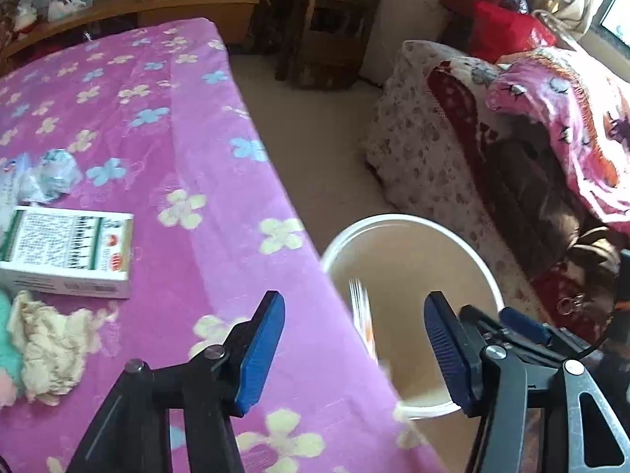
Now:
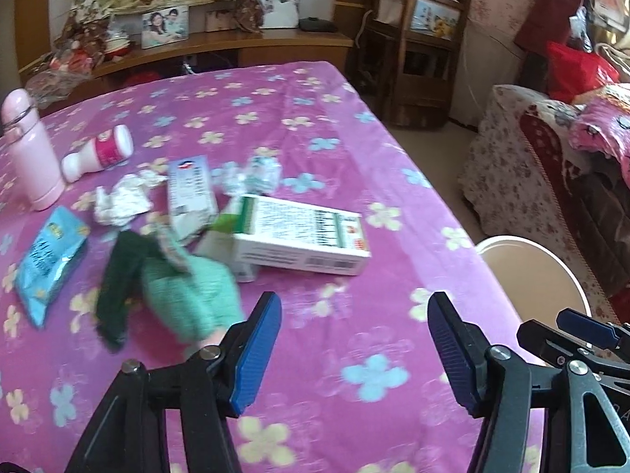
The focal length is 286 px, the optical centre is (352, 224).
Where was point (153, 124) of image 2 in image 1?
[11, 116]
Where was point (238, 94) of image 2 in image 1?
[94, 66]
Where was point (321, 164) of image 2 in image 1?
[133, 144]
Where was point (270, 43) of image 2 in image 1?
[170, 4]
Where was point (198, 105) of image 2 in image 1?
[54, 86]
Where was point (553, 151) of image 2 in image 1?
[466, 112]
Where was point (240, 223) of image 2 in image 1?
[6, 246]
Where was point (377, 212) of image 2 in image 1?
[175, 204]
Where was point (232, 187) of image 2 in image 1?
[29, 192]
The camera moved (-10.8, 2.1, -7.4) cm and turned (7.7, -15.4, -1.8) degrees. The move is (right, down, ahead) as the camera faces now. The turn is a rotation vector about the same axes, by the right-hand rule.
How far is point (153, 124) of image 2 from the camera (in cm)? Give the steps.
In image 1: (11, 116)
Lens distortion: too large to triangulate
Estimated depth: about 36.8 cm
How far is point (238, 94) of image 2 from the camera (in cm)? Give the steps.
In image 1: (94, 66)
Lens distortion: too large to triangulate
Estimated depth: about 46.7 cm
